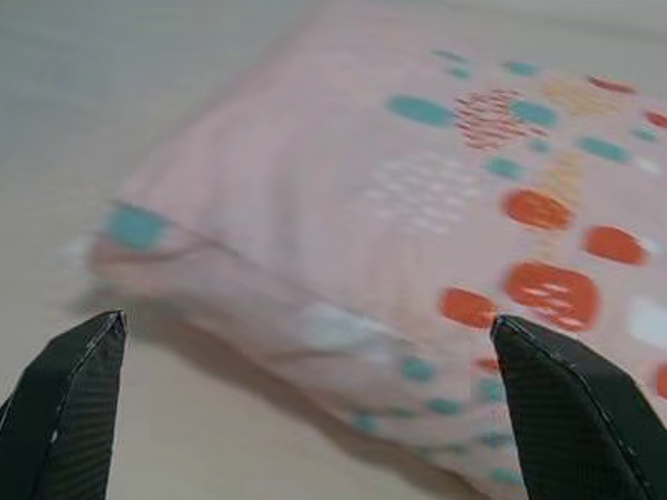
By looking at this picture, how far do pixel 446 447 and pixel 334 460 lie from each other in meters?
0.088

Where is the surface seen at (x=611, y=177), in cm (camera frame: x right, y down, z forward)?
(15.9, -4.2, 41.4)

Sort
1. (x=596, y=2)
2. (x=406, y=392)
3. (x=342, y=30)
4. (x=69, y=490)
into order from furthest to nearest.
(x=596, y=2), (x=342, y=30), (x=406, y=392), (x=69, y=490)

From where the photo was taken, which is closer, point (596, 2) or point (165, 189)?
point (165, 189)

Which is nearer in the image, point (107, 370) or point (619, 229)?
point (107, 370)

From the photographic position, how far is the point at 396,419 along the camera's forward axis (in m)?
0.359

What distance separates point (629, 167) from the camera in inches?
16.63

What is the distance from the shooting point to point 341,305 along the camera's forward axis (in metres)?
0.350

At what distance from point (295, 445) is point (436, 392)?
0.383 feet

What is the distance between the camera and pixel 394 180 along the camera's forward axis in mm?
390

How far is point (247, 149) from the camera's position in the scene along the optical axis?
0.391 metres

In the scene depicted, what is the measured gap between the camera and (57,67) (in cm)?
75.5

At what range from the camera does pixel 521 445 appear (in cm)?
10.9

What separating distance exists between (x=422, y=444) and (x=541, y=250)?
119mm

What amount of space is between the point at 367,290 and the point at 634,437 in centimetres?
27.1

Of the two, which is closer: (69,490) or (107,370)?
(69,490)

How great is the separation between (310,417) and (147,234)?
16.0 cm

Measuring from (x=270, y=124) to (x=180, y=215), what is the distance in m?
0.083

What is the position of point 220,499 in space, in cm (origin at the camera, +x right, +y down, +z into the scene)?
(-6.6, 14.5, 39.2)

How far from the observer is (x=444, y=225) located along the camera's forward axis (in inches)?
14.78

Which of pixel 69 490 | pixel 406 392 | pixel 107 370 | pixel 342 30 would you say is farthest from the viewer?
pixel 342 30

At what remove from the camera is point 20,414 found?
3.00 inches

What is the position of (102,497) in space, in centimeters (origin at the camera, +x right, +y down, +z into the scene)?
(-3.2, 3.4, 9.0)
